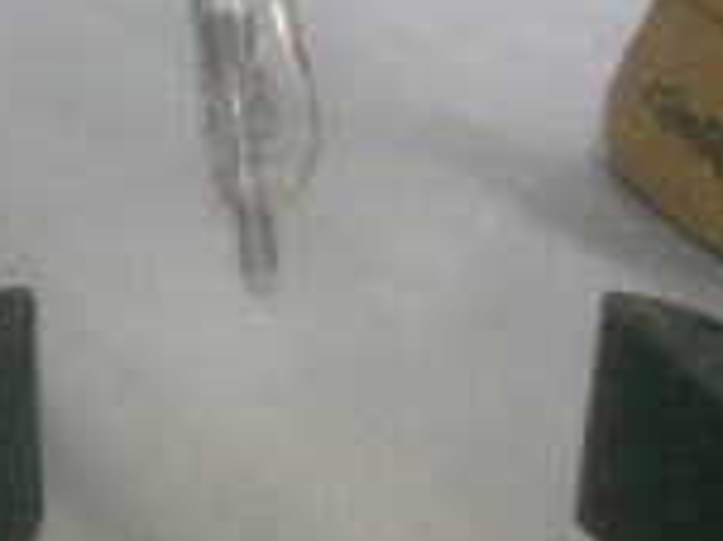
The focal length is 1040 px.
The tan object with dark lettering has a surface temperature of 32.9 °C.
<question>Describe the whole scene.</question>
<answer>A slim, see-through object that looks like a pen with a clip lies on a plain whitish surface. At the upper right is part of a rounded tan object with dark lettering on it. The dark fingers of a gripper show at the lower left and lower right, and the picture is rather blurry.</answer>
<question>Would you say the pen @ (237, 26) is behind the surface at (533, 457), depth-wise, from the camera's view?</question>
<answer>No</answer>
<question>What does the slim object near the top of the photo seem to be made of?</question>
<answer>It seems to be made of clear plastic, perhaps with some metal parts.</answer>
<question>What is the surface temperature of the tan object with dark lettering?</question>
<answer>32.9 °C</answer>
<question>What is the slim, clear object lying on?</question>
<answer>A plain whitish surface</answer>
